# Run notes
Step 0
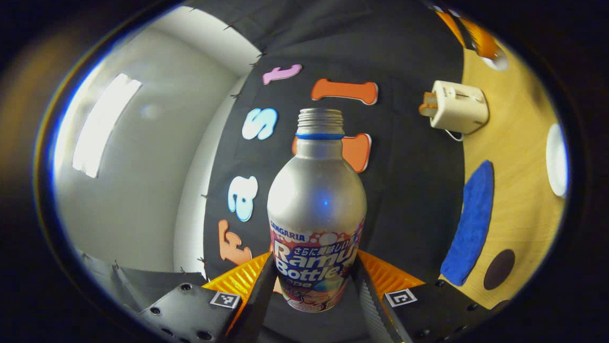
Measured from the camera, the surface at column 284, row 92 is 702mm away.
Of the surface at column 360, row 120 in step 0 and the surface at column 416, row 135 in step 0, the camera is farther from the surface at column 360, row 120 in step 0.
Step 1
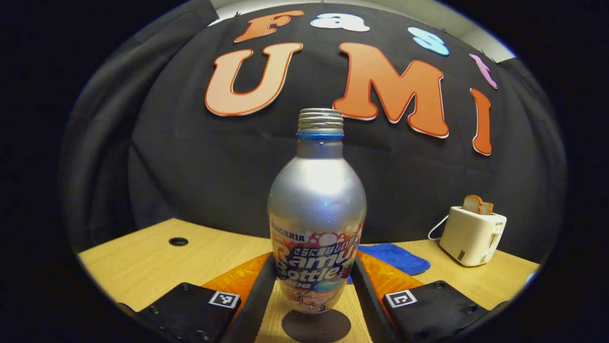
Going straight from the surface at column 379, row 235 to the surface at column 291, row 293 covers 378mm.
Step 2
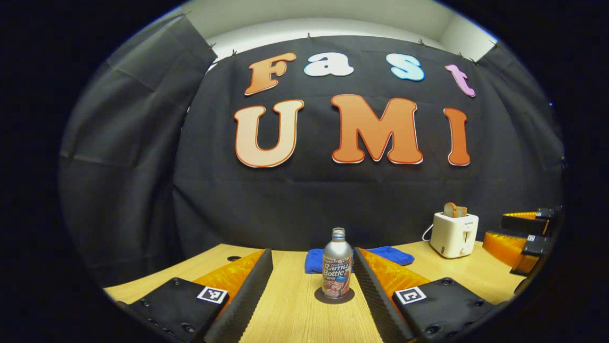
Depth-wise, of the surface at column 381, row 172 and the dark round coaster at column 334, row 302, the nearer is the dark round coaster at column 334, row 302.
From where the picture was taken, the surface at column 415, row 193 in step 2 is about 549mm away.
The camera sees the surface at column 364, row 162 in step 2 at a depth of 586mm.
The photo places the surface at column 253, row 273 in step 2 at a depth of 97mm.
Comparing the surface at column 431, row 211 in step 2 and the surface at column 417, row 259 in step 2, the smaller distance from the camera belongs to the surface at column 417, row 259 in step 2.
